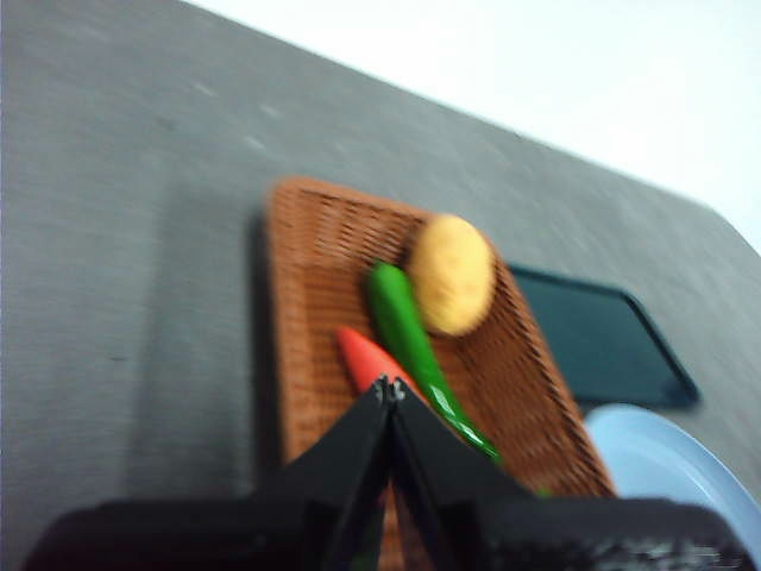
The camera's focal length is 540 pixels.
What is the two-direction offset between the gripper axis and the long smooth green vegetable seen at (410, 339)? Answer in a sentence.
Aligning the claw with the long smooth green vegetable seen at (410, 339) in the end effector's frame takes 14 mm to the right and 83 mm down.
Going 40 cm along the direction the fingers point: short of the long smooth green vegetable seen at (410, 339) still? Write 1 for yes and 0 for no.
0
